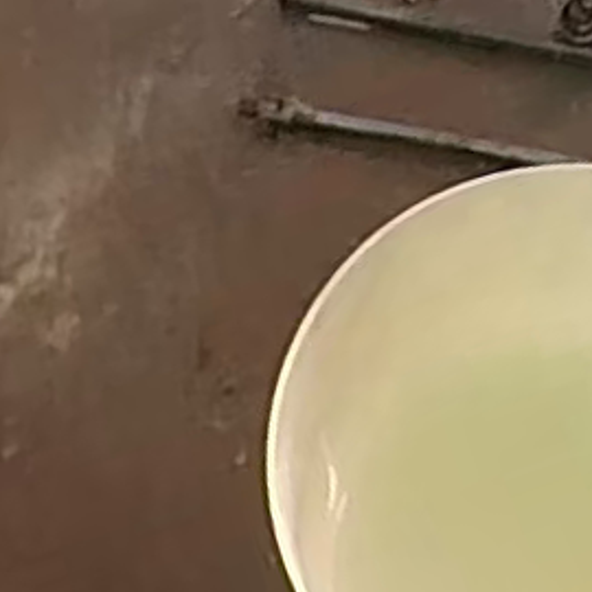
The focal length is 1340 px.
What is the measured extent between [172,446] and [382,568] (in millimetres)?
192

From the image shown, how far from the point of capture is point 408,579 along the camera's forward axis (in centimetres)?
84.8

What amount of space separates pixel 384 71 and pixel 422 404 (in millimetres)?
392

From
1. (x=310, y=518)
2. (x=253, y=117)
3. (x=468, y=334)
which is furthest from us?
(x=253, y=117)

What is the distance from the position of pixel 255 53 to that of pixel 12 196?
23.3 centimetres

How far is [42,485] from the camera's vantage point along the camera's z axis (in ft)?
3.154

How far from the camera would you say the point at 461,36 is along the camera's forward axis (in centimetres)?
109.7

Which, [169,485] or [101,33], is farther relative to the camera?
[101,33]

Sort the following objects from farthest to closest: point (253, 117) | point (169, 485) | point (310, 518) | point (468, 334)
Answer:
point (253, 117), point (169, 485), point (468, 334), point (310, 518)

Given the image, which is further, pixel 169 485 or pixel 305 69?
pixel 305 69

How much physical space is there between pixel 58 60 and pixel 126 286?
9.06 inches

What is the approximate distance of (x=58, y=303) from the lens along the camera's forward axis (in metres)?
1.033

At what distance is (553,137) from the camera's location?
3.539 ft

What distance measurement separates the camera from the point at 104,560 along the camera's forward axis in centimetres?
92.6

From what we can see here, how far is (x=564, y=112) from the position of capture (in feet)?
3.519

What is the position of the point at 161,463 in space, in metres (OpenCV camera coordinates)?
(-0.094, 0.118, 0.954)

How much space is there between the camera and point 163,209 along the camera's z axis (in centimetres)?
106.3

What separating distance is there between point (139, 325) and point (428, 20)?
35.1 cm

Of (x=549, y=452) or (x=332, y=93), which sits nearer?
(x=549, y=452)

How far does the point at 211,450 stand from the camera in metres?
0.948

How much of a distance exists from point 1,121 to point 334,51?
0.918ft

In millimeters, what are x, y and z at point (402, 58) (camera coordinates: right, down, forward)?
(89, -200, 1117)

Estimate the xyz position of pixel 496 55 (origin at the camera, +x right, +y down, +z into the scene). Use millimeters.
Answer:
(165, -198, 1090)
